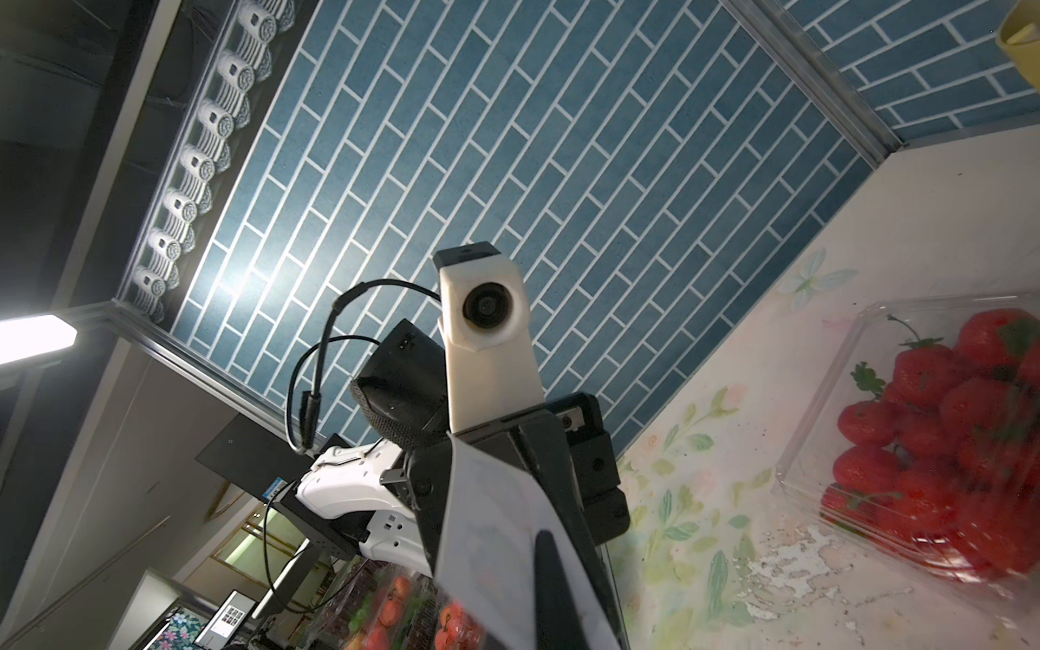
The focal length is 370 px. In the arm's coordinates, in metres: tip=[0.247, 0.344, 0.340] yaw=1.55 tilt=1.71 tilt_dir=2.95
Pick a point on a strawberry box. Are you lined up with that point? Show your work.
Strawberry box: at (946, 446)
Spot straight below the gripper: below the image
Offset right in the image: about 0.140 m
Offset up in the image: about 0.153 m
Image right, in the arm's axes = (cos(yaw), sin(yaw)) = (cos(1.55), sin(1.55)) = (0.021, 1.000)
Image up, in the arm's axes = (-sin(yaw), cos(yaw)) = (-1.000, 0.021)
Move = offset right * image right + offset up * image up = 0.140 * (0.021, 1.000) + 0.153 * (-1.000, 0.021) = (-0.150, 0.143) m
Target = tip + move = (0.247, 0.344) + (-0.150, 0.143) = (0.097, 0.487) m
Distance to move = sqrt((-0.150)^2 + 0.143^2) = 0.207 m
Lined up (within 0.02 m)? 0.207 >= 0.02, so no
